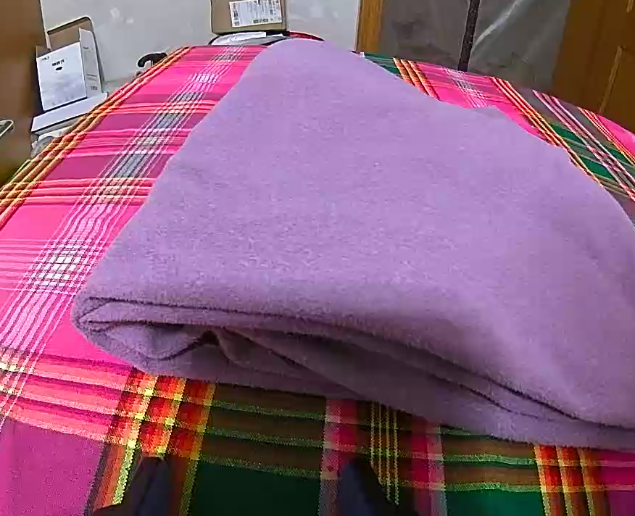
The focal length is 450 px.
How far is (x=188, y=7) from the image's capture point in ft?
3.667

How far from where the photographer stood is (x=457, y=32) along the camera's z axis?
146.4cm

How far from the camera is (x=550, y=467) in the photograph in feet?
0.419

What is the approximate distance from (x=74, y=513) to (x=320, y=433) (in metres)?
0.080

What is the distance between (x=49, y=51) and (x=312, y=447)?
138.1 cm

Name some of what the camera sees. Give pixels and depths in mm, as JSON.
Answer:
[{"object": "purple fleece garment", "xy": [378, 235], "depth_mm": 149}]

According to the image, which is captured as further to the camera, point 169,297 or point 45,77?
point 45,77

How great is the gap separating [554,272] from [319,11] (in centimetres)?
125.0

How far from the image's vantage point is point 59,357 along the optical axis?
0.463 ft

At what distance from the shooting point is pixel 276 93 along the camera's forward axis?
0.215 metres

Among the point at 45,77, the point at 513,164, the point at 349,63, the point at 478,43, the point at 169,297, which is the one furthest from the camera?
the point at 478,43

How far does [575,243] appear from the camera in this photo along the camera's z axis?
171 millimetres

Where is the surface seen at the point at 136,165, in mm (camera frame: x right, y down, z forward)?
(-109, -61, 257)

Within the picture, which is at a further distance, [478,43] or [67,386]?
[478,43]

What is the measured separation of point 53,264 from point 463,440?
0.187m

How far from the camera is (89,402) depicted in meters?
0.128

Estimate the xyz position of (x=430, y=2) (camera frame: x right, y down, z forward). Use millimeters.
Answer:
(425, -935, 1385)

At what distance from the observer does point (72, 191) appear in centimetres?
23.2
